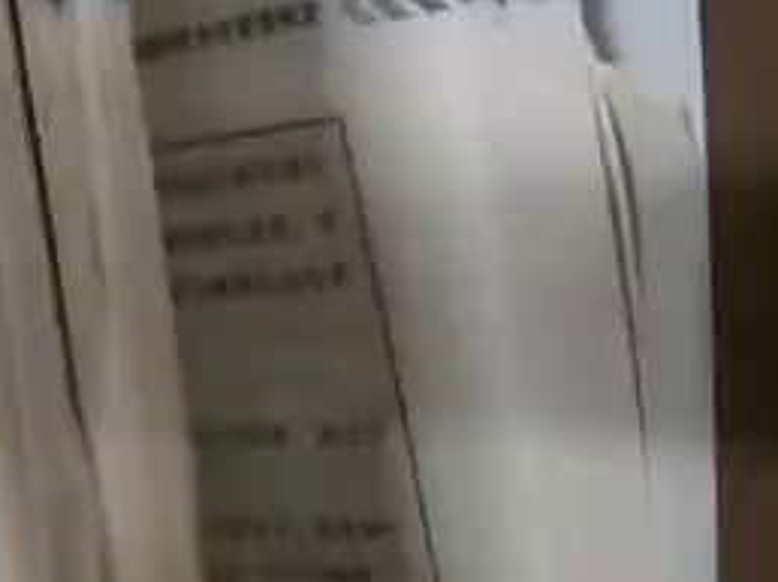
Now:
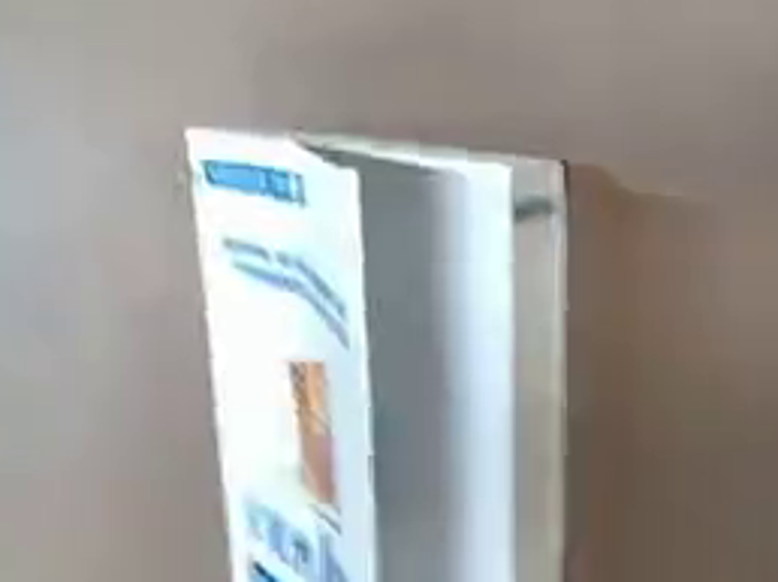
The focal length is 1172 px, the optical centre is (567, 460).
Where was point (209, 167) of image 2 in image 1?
hidden
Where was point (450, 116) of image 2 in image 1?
out of view
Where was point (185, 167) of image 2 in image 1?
hidden
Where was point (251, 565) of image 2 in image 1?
out of view
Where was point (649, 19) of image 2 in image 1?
out of view
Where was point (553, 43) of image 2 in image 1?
out of view
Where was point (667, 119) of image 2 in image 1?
out of view
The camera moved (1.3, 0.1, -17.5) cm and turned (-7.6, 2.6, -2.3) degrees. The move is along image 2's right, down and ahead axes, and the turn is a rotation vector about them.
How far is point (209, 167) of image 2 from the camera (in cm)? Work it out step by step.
Same point in image 1: hidden, so can't triangulate
Depth ≈ 37.0 cm
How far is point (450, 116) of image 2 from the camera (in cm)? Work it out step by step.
Same point in image 1: out of view, so can't triangulate
Depth ≈ 31.5 cm
